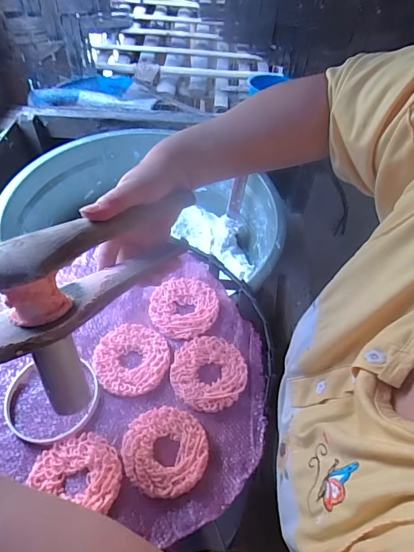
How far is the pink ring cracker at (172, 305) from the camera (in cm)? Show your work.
Opposite edges: (148, 308), (219, 308)
Real size ≈ 8.4 cm
Size in the image = 219 - 148 = 71 px
Focal length ≈ 400 px
Distance = focal length · real size / size in the image = 400 · 8.4 / 71 = 47.3 cm
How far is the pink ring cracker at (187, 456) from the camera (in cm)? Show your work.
Opposite edges: (164, 406), (164, 499)
Real size ≈ 8.6 cm
Size in the image = 499 - 406 = 93 px
Distance = focal length · real size / size in the image = 400 · 8.6 / 93 = 37.0 cm
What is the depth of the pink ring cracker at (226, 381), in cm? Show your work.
Opposite edges: (169, 374), (248, 374)
Real size ≈ 8.3 cm
Size in the image = 248 - 169 = 79 px
Distance = focal length · real size / size in the image = 400 · 8.3 / 79 = 42.0 cm
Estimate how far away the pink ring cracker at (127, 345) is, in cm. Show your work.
Opposite edges: (92, 359), (171, 359)
Real size ≈ 8.4 cm
Size in the image = 171 - 92 = 79 px
Distance = focal length · real size / size in the image = 400 · 8.4 / 79 = 42.5 cm
